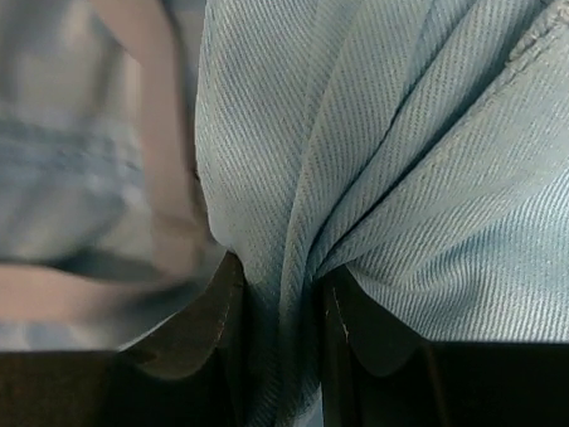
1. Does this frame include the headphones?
no
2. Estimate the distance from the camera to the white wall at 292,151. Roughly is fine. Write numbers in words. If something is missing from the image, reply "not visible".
not visible
